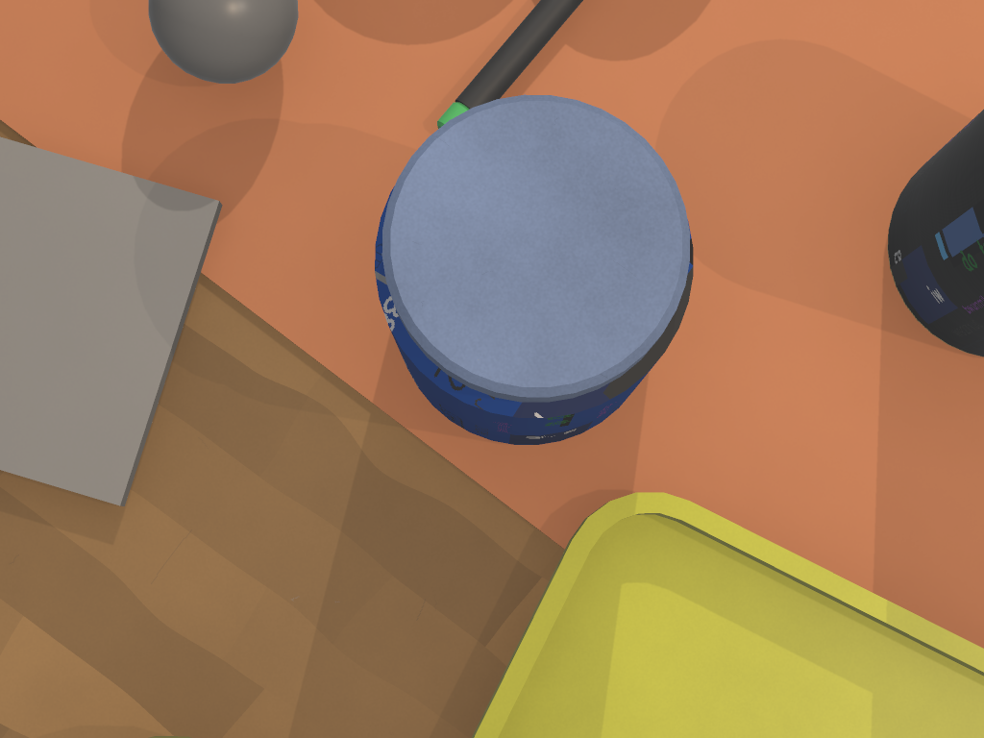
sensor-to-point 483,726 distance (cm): 42.8
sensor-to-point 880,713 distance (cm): 44.2
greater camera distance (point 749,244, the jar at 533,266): point 749,244
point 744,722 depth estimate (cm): 44.1
